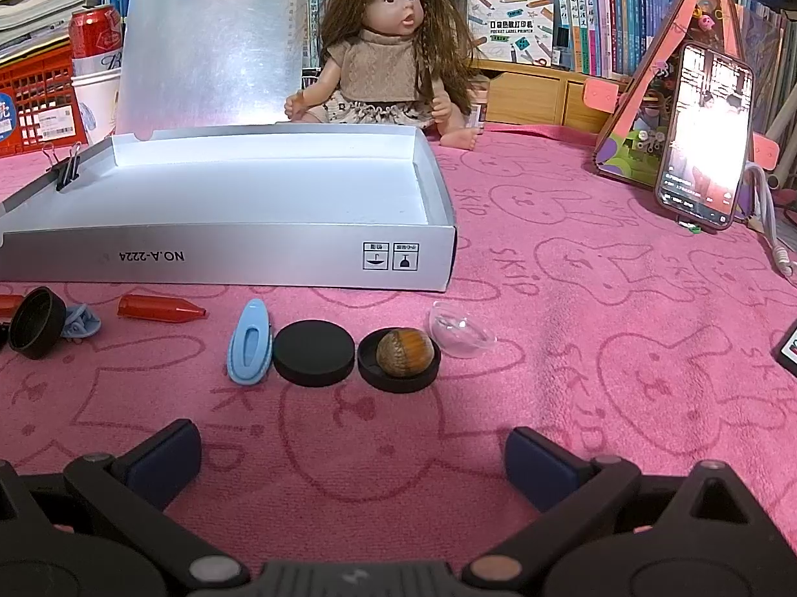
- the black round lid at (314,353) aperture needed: 3.2 cm
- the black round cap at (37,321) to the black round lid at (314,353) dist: 13.5 cm
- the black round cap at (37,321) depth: 19.3 cm
